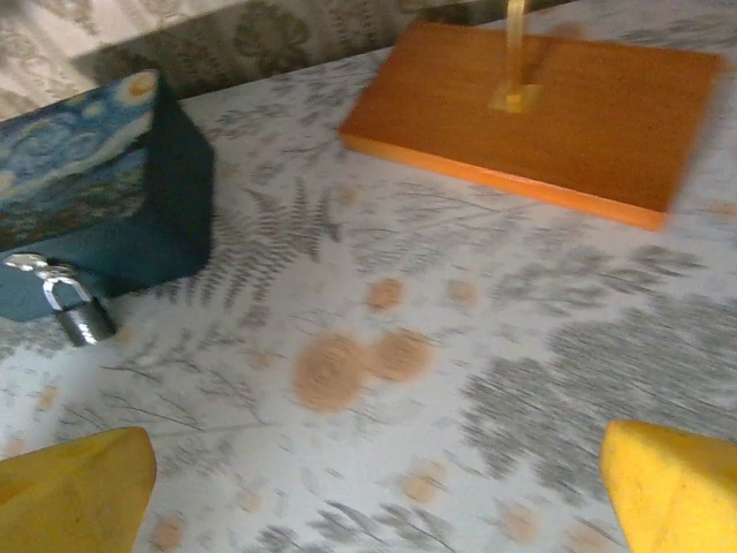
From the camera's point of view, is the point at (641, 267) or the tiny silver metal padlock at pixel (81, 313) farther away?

My answer is the tiny silver metal padlock at pixel (81, 313).

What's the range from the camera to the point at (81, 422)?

Approximately 283 mm.

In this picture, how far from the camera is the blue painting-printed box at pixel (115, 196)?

Around 257 mm.

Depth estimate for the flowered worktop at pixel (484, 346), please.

Roughly 241 mm.

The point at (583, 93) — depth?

Close to 278 mm.

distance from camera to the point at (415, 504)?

Roughly 215 mm.

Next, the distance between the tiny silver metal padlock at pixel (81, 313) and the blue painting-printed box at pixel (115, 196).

Estimated: 89 mm.

